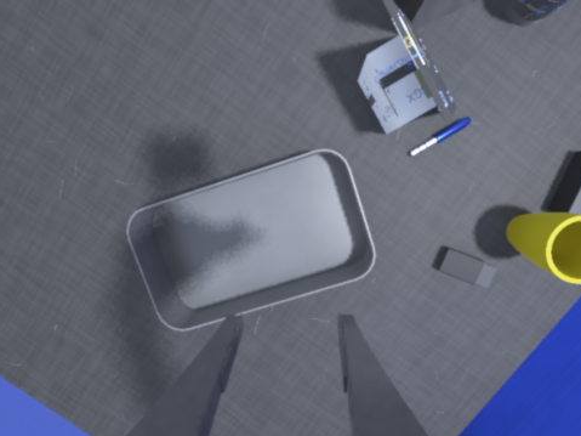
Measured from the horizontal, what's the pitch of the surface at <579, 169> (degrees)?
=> 90 degrees.
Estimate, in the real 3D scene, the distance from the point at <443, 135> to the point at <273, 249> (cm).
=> 21.8 cm.
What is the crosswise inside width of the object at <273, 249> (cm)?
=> 12.8 cm.
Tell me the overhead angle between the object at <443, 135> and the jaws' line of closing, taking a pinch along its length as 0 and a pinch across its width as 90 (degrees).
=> 30 degrees.
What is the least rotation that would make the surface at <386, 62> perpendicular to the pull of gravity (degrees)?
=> 0 degrees.
